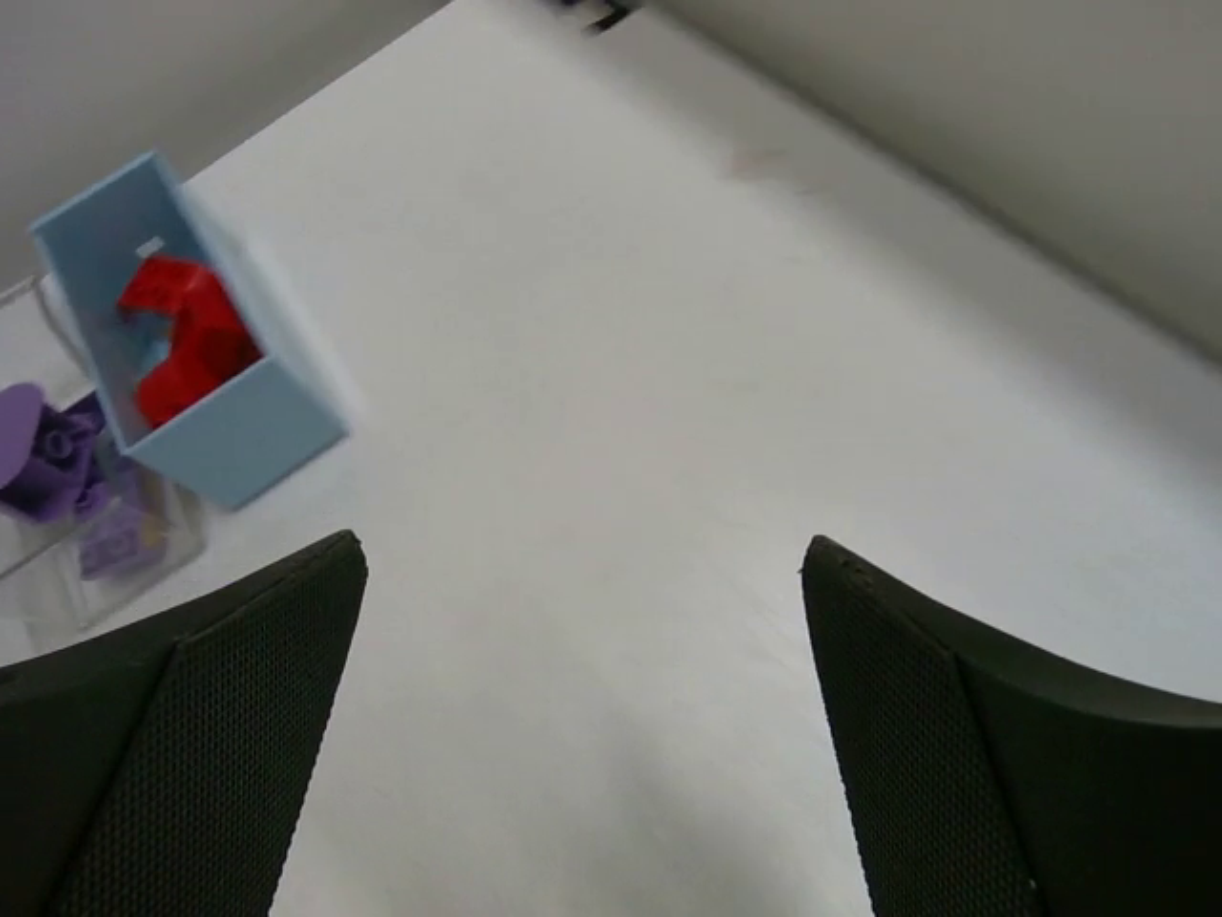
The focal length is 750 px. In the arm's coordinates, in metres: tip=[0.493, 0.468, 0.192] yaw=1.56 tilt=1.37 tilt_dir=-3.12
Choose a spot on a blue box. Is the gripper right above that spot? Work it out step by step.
Blue box: at (230, 430)
Where the gripper would land: (667, 706)
Error right in the image ~ -0.189 m
Error up in the image ~ 0.115 m
Image right, in the arm's axes = (cos(yaw), sin(yaw)) = (cos(1.56), sin(1.56)) = (0.011, 1.000)
Image up, in the arm's axes = (-sin(yaw), cos(yaw)) = (-1.000, 0.011)
Move = error right * image right + error up * image up = -0.189 * (0.011, 1.000) + 0.115 * (-1.000, 0.011) = (-0.117, -0.188) m
Goal = tip + move = (0.493, 0.468) + (-0.117, -0.188) = (0.376, 0.280) m
Distance to move = sqrt((-0.117)**2 + (-0.188)**2) = 0.221 m
Lined up (within 0.02 m)? 0.221 >= 0.02, so no
